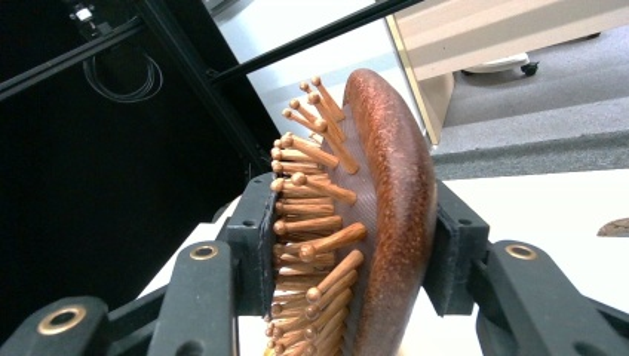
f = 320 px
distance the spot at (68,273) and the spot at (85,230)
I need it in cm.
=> 14.9
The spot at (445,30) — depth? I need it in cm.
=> 113.9
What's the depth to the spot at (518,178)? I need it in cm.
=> 34.1
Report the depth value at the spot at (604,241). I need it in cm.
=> 23.4
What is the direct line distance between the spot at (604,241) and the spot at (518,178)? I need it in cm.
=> 11.7
